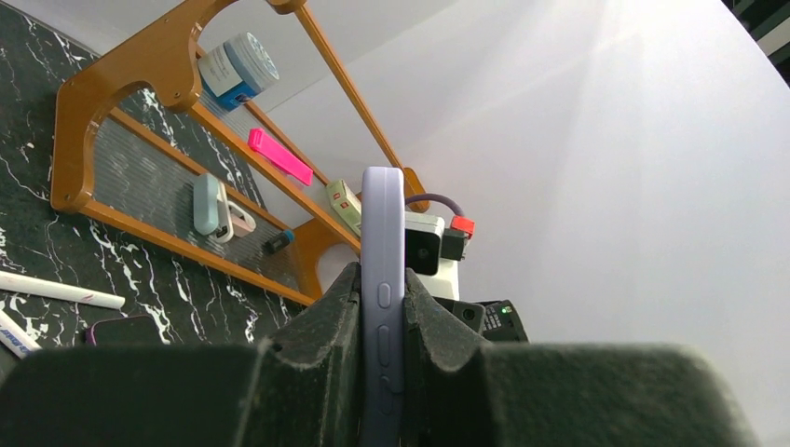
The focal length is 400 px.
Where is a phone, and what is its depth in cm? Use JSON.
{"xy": [127, 331], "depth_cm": 37.4}
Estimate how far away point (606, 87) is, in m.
0.764
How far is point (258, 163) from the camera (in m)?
0.467
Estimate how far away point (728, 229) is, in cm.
69.6
